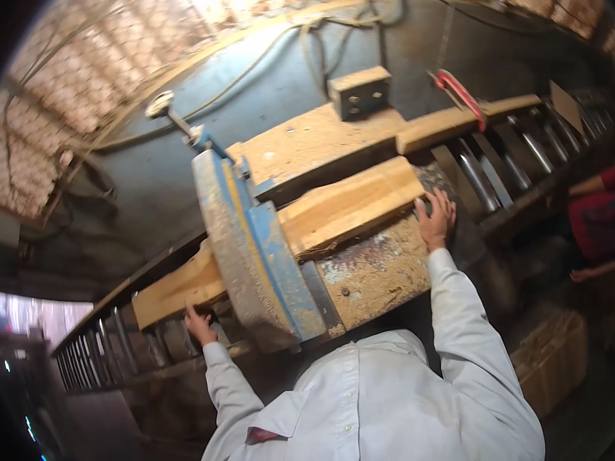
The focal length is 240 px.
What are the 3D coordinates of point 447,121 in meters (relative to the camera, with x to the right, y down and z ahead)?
(0.404, -0.326, 0.554)

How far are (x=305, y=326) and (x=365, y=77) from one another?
0.699m

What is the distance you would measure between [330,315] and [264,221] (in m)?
0.297

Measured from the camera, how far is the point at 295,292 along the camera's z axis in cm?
56.7

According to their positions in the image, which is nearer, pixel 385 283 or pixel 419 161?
pixel 385 283

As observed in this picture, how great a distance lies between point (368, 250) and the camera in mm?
615

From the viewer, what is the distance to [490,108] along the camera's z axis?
52.5 centimetres

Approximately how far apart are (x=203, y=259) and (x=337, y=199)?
1.372 ft

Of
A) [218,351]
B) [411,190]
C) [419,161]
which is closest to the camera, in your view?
[218,351]

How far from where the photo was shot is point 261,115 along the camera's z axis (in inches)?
37.70

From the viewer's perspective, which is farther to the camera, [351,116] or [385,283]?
[351,116]

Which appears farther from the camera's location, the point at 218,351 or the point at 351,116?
the point at 351,116

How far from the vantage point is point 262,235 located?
604 mm

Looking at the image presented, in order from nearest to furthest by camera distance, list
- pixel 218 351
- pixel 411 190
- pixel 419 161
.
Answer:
pixel 218 351
pixel 411 190
pixel 419 161

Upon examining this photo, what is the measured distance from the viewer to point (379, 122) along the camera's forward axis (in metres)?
0.688

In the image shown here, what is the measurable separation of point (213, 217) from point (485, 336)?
1.835ft

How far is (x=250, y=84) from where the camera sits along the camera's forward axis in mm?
753

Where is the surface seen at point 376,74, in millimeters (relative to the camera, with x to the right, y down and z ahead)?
(191, -458, 557)

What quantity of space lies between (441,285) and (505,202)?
0.429m

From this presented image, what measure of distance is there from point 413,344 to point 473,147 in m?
0.708

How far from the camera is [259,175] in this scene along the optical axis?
0.724 metres

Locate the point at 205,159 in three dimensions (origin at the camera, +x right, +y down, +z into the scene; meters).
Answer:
(-0.232, -0.161, 0.485)

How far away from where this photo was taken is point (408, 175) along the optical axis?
0.590 m
